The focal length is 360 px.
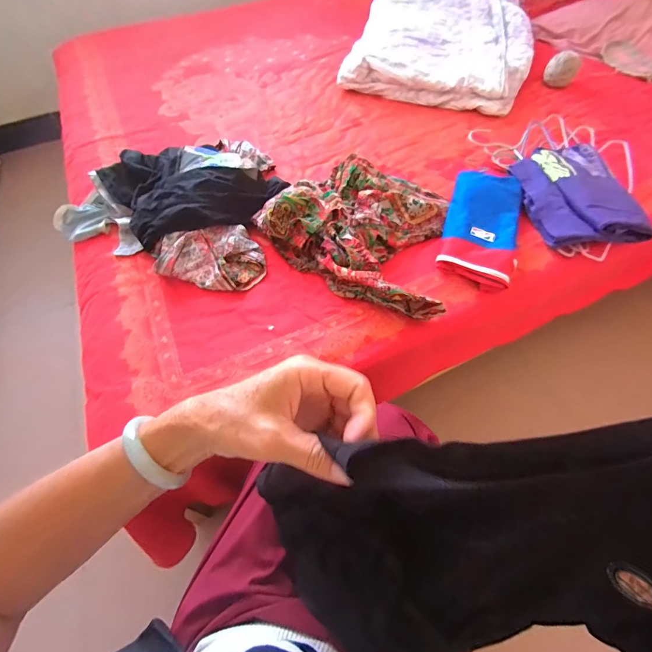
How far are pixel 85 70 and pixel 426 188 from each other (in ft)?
4.14

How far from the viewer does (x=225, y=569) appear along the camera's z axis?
0.42 m

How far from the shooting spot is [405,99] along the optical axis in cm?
99.3

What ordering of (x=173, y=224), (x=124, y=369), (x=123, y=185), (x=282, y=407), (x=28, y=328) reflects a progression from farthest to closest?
(x=28, y=328) > (x=123, y=185) > (x=173, y=224) > (x=124, y=369) > (x=282, y=407)

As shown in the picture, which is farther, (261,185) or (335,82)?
(335,82)

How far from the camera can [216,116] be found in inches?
39.04

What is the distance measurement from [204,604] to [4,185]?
2.10 m

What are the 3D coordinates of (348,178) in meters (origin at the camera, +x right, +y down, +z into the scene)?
(0.047, -0.315, 0.741)

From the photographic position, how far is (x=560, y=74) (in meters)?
0.98

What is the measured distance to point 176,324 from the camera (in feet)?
2.02

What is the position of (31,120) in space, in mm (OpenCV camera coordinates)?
(-1422, -998, 1651)

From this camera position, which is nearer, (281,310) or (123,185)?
(281,310)

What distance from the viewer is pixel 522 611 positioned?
14.74 inches

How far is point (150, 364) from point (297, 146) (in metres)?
0.65

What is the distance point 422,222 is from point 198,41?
124.2 cm

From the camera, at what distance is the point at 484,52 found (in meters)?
1.00

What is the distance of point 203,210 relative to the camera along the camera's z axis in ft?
2.16

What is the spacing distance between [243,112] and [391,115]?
419 mm

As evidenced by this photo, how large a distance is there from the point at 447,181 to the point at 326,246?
0.39 metres

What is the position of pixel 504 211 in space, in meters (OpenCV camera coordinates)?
(0.350, -0.228, 0.699)

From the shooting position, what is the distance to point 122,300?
2.110 ft

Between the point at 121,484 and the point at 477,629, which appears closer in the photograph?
the point at 121,484

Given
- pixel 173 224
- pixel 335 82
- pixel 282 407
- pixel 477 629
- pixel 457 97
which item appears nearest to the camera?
pixel 282 407
